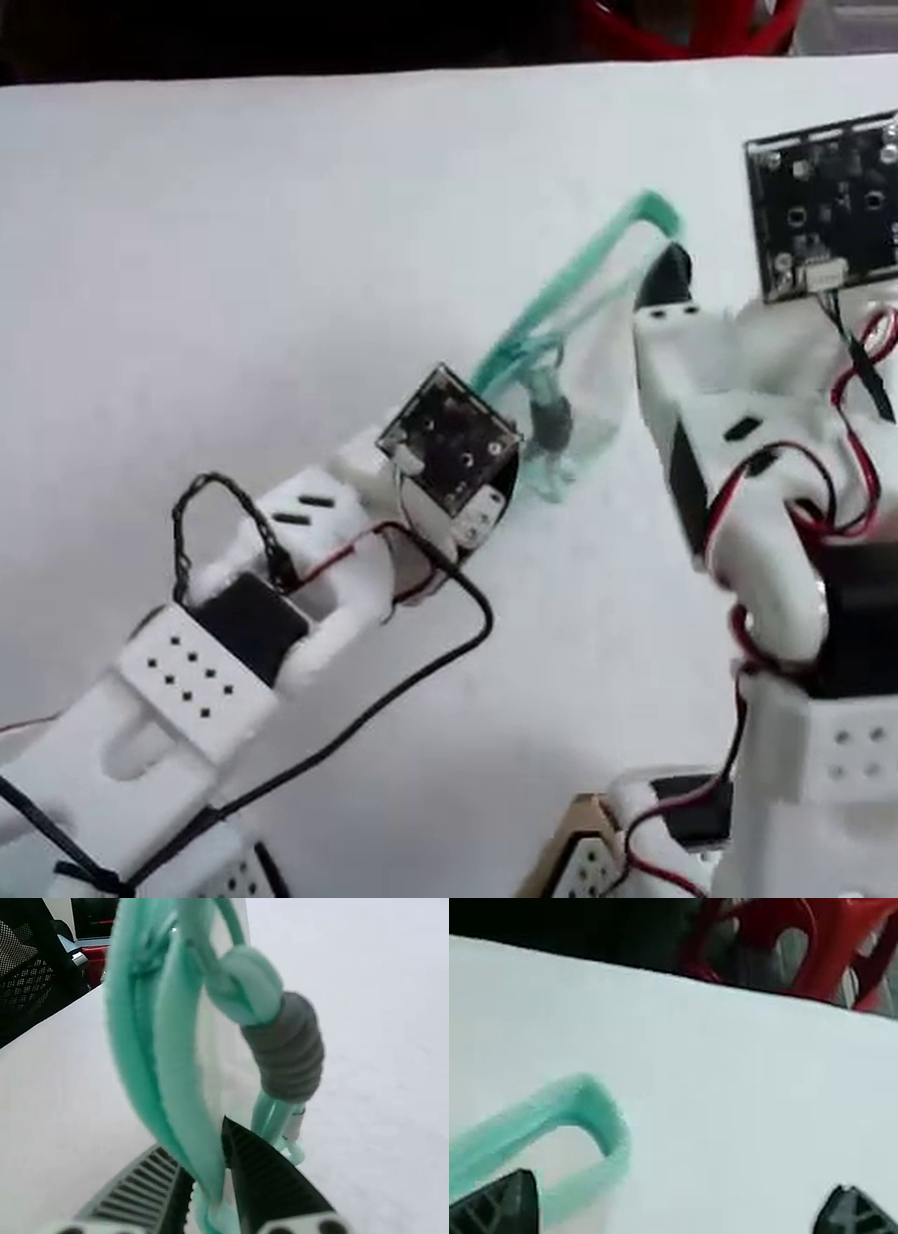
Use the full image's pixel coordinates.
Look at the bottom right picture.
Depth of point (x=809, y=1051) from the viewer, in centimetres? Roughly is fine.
Approximately 52 cm
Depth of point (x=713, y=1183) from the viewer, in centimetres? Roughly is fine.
Approximately 44 cm
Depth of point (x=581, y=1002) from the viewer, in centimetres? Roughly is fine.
Approximately 50 cm
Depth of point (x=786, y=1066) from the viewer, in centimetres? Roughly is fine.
Approximately 51 cm
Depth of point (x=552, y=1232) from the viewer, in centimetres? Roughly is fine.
Approximately 39 cm
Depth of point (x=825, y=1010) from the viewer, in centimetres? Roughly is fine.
Approximately 55 cm
